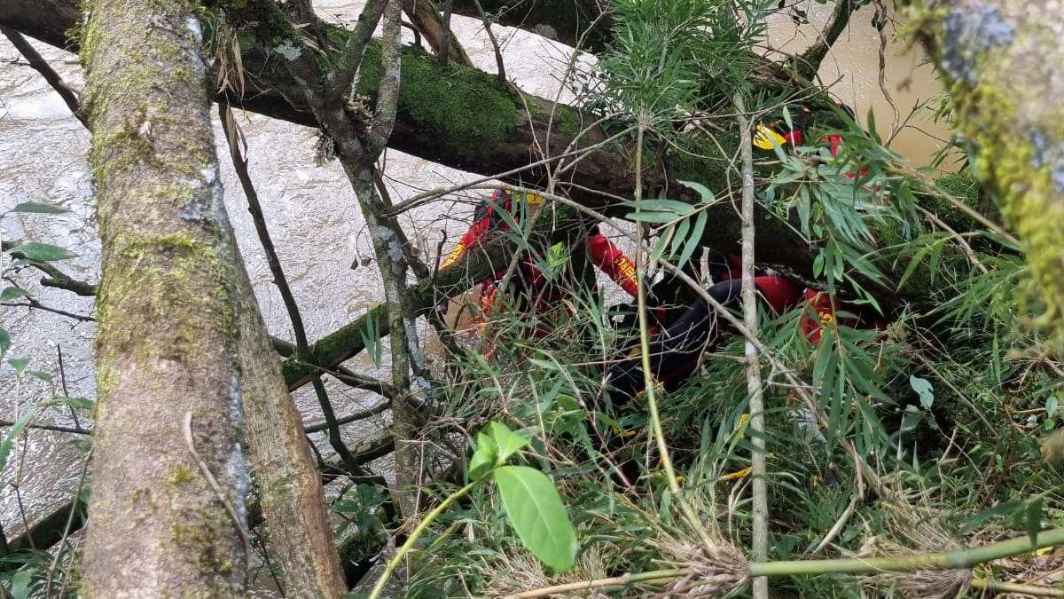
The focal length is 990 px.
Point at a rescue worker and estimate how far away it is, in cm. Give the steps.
Pixel: (528, 269)
Endpoints: (458, 241), (635, 279)
Span in the image = sqrt((635 - 458)**2 + (279 - 241)**2) = 181 px
Physical span ~ 53.3 cm
Depth = focal length * physical span / span in the image = 990 * 53.3 / 181 = 291.5 cm
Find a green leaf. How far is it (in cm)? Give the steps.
Pixel: (537, 515)
Endpoints: (507, 466), (568, 568)
Span in the image = sqrt((568 - 507)**2 + (568 - 466)**2) = 119 px
Physical span ~ 14.1 cm
Depth = focal length * physical span / span in the image = 990 * 14.1 / 119 = 117.3 cm
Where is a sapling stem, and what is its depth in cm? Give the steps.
Pixel: (645, 354)
Endpoints: (638, 127), (706, 546)
Span in the image = sqrt((706 - 638)**2 + (546 - 127)**2) = 424 px
Physical span ~ 75.7 cm
Depth = focal length * physical span / span in the image = 990 * 75.7 / 424 = 176.8 cm
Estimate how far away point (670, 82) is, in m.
2.486
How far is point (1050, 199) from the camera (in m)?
0.985
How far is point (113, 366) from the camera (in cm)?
118.5
